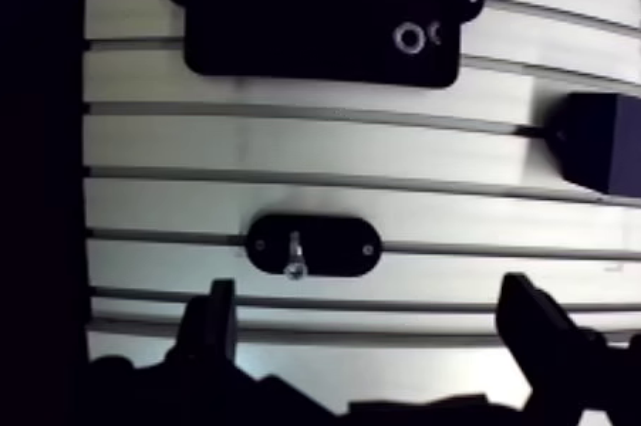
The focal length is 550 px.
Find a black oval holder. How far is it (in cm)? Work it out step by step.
Location: (316, 246)
Endpoints: (243, 242), (382, 250)
Apparent span = sqrt((382 - 243)^2 + (250 - 242)^2) = 139 px
Actual span: about 10.6 cm
Distance = focal length * actual span / apparent span = 550 * 10.6 / 139 = 41.9 cm
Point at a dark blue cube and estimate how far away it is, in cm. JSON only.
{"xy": [623, 142], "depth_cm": 32.9}
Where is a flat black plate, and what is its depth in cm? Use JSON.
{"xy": [314, 16], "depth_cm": 37.5}
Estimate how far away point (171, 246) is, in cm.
42.5
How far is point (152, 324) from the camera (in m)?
0.441
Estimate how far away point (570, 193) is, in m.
0.414
